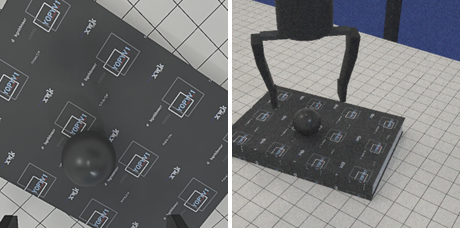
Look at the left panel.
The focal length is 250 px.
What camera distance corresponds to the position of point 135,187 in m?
0.21

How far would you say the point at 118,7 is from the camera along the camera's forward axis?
20.4cm

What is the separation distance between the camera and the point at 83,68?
0.19 metres

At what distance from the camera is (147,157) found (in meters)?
0.21

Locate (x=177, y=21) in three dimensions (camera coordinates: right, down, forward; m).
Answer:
(0.052, -0.077, 0.213)

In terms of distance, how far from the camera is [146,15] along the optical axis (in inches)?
8.21

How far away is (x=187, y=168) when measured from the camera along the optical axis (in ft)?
0.71

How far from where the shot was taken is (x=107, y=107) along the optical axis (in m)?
0.20

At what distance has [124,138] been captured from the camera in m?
0.20

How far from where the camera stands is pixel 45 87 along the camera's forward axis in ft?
0.61
